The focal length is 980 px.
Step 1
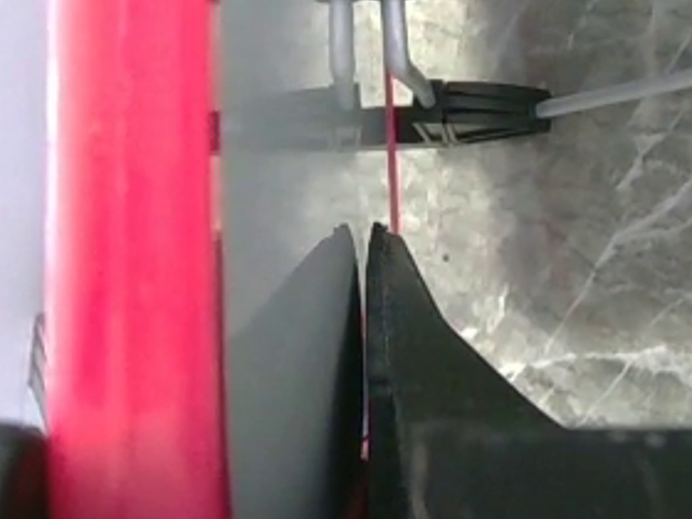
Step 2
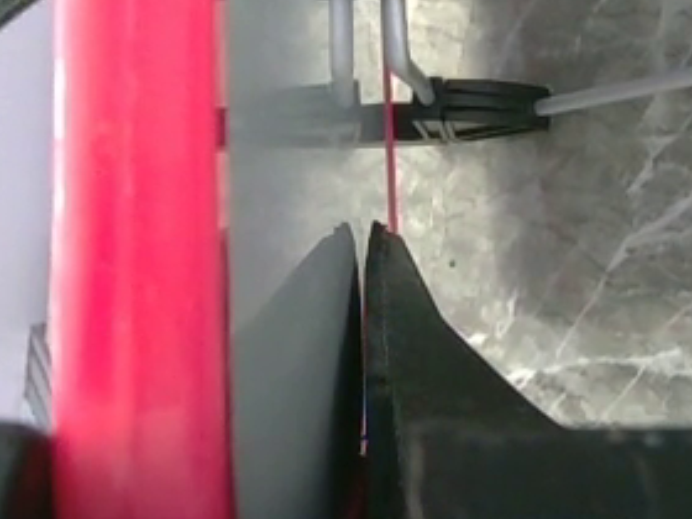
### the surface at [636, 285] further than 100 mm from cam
yes

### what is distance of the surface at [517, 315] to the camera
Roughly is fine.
roughly 314 mm

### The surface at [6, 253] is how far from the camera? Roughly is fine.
roughly 859 mm

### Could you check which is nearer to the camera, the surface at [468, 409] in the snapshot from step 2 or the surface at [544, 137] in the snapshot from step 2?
the surface at [468, 409] in the snapshot from step 2

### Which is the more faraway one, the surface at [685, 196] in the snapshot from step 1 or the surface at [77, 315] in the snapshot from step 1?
the surface at [685, 196] in the snapshot from step 1

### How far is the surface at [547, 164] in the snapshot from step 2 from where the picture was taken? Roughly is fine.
roughly 295 mm

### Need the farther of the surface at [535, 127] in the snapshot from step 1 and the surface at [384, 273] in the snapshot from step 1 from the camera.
the surface at [535, 127] in the snapshot from step 1

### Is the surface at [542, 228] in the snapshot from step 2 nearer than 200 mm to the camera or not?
no

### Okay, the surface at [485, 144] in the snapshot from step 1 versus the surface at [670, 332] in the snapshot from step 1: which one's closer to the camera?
the surface at [670, 332] in the snapshot from step 1

